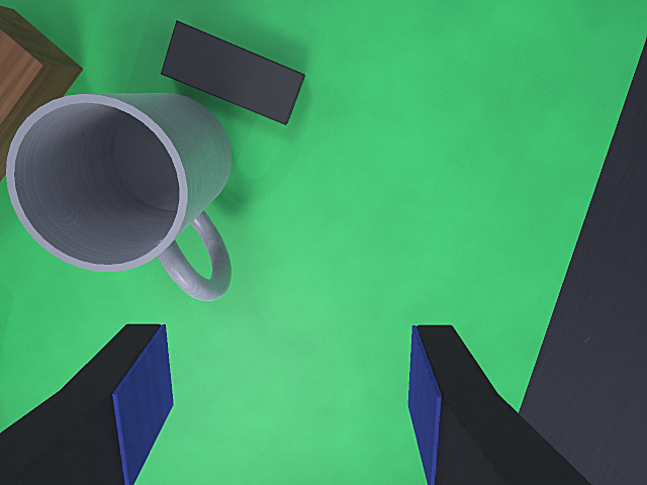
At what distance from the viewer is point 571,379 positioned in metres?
0.328

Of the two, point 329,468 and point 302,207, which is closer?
point 302,207

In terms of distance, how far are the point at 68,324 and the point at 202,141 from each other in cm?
16.6

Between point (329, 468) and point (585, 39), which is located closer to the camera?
point (585, 39)

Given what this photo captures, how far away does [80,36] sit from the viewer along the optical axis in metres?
0.267

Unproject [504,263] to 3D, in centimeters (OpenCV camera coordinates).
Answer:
(10.8, 1.2, 30.4)

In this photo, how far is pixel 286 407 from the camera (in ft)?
1.088

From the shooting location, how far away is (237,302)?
310mm

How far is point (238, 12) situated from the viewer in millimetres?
264

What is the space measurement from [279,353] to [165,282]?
0.271 ft

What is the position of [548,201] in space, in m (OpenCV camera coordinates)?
(0.130, -0.024, 0.293)

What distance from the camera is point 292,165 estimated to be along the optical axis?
0.941 feet

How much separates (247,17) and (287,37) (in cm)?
2.3

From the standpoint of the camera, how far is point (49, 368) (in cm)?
32.3

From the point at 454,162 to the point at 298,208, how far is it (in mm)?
92

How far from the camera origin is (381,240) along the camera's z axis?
300 mm

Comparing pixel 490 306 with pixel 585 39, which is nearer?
pixel 585 39
